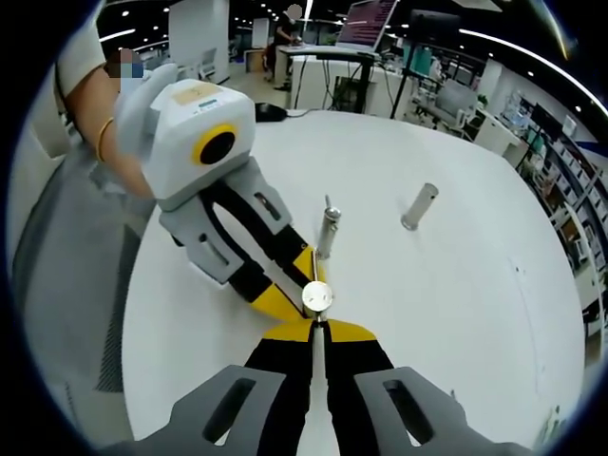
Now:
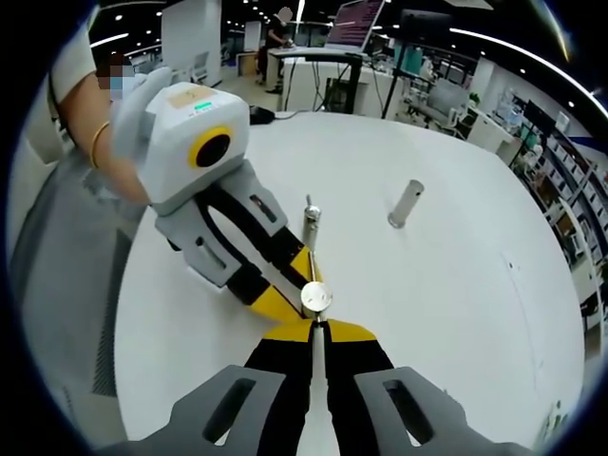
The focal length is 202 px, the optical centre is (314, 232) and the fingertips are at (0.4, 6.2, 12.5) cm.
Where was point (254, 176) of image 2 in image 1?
[259, 173]
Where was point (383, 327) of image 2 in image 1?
[387, 327]
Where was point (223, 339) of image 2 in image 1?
[226, 336]
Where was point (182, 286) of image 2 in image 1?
[187, 283]
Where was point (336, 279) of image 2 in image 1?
[346, 280]
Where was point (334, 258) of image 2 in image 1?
[349, 260]
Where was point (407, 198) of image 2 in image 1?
[421, 201]
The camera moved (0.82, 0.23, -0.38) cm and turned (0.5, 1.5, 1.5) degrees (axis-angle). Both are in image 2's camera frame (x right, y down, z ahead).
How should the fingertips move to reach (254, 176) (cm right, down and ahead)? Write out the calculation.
In image 1: (259, 173)
Lens distortion: small
Without the rotation = (259, 173) rotated by (-0.5, -1.5, -1.5) degrees = (252, 176)
Shift in x = 252 - 254 = -2 px, too small to triangulate
Depth by eye: about 14.5 cm
Right of the camera: about -4.6 cm
Down from the camera: about -4.3 cm
Offset = (right, down, depth) - fingertips = (-4.6, -4.3, 14.5) - (0.4, 6.2, 12.5) = (-5.0, -10.5, 2.0) cm
Between the fingers? no
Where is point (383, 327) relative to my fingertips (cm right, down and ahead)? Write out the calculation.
In image 1: (387, 327)
Lens distortion: too large to triangulate
Depth by eye: about 16.7 cm
Right of the camera: about 6.5 cm
Down from the camera: about 8.9 cm
Offset = (right, down, depth) - fingertips = (6.5, 8.9, 16.7) - (0.4, 6.2, 12.5) = (6.1, 2.7, 4.2) cm
Between the fingers? no
